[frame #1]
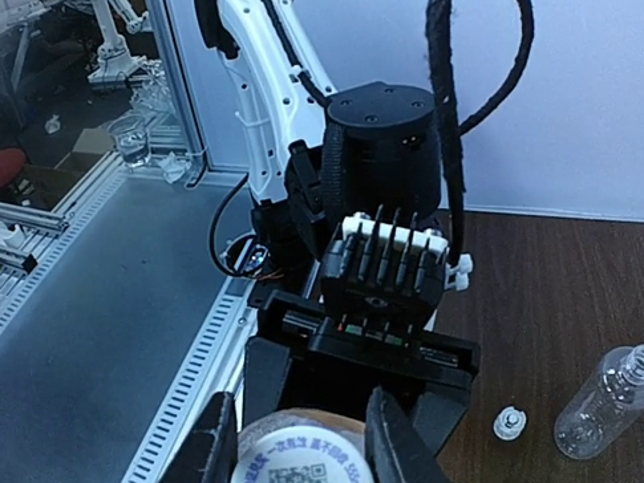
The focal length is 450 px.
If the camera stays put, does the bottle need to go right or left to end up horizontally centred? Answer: left
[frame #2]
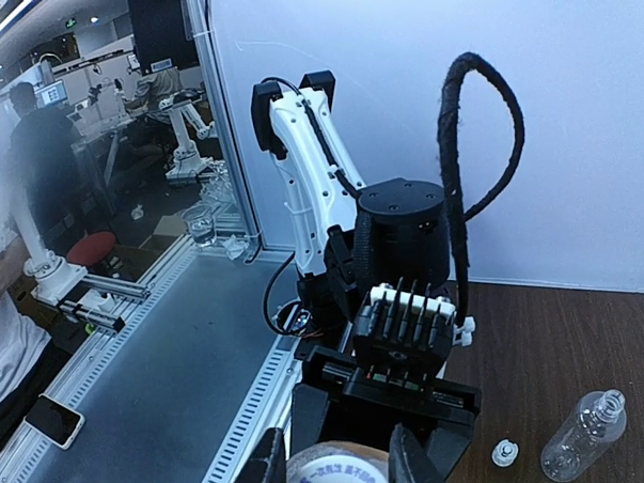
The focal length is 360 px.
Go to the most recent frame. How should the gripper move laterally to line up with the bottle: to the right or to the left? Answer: right
